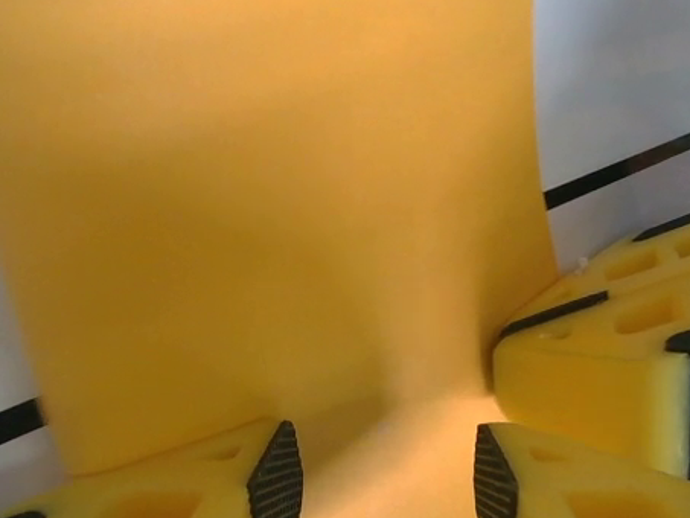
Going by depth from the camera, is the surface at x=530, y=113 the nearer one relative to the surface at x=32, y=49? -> nope
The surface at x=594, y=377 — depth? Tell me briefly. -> The distance between the lens and the surface at x=594, y=377 is 9.1 centimeters.
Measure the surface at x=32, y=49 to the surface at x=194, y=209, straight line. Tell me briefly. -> Between the surface at x=32, y=49 and the surface at x=194, y=209, the distance is 2.8 centimeters.
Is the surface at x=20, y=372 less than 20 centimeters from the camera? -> yep
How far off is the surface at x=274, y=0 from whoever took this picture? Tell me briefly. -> The range from the camera to the surface at x=274, y=0 is 8.8 centimeters.
